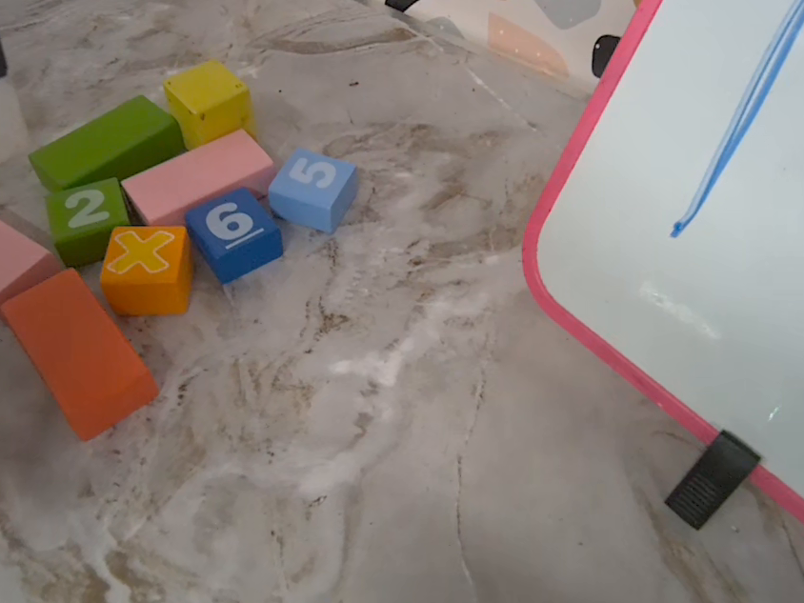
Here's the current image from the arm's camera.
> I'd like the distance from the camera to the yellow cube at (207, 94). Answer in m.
~0.286 m
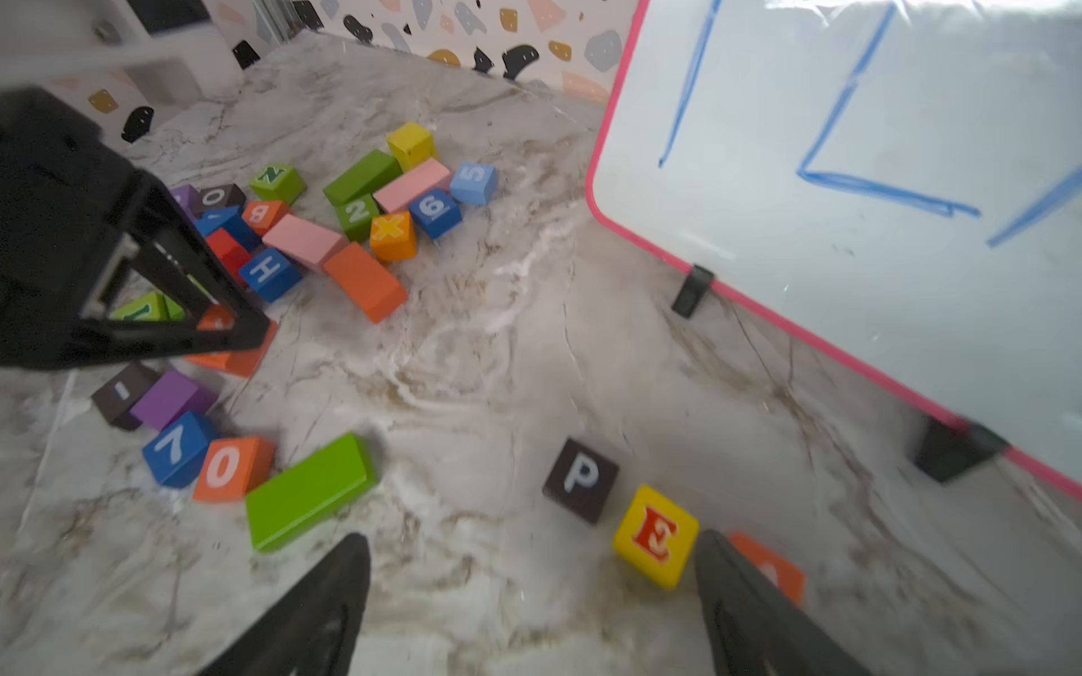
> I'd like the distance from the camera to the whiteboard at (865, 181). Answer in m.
~0.173 m
